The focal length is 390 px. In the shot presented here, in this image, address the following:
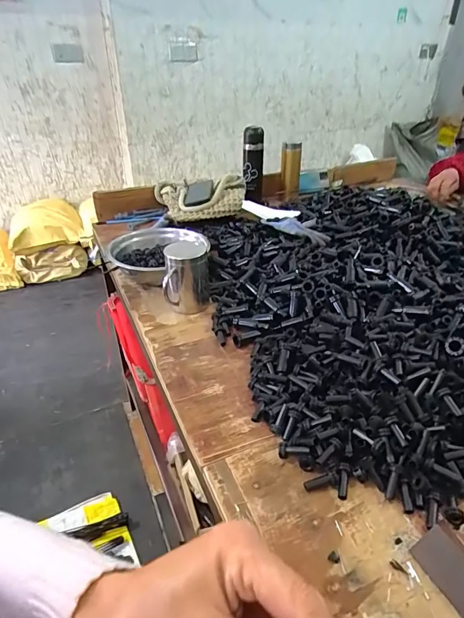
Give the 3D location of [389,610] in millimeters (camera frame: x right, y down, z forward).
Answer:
(140, 268, 349)

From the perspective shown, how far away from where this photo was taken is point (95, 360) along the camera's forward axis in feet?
5.547

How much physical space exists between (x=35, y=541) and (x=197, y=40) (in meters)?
2.638

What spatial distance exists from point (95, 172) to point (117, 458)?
192.5 cm

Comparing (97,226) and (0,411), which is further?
(0,411)

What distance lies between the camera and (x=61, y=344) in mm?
1840

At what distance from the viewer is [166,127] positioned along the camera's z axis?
2436 mm

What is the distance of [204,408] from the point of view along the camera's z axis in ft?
1.801

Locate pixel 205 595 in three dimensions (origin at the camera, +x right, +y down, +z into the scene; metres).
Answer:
(-0.012, 0.134, 0.184)

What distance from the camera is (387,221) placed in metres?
0.935

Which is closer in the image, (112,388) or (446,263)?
(446,263)

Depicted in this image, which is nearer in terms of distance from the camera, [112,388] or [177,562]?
[177,562]

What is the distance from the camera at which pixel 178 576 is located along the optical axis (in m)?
0.197

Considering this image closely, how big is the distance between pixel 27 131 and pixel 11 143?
128 mm

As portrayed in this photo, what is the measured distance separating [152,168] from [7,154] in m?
0.846

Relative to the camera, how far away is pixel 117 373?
1.603 m

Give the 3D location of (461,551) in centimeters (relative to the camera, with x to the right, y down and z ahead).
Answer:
(21.6, 22.8, 36.9)

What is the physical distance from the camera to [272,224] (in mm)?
1010

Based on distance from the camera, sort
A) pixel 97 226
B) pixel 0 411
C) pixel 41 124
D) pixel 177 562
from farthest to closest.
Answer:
pixel 41 124 > pixel 0 411 > pixel 97 226 > pixel 177 562

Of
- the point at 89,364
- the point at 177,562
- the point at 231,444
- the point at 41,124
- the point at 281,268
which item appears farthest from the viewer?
the point at 41,124

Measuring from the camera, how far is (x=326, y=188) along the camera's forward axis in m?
1.337

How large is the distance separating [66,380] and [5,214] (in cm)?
131.8

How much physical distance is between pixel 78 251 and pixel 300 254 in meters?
1.727
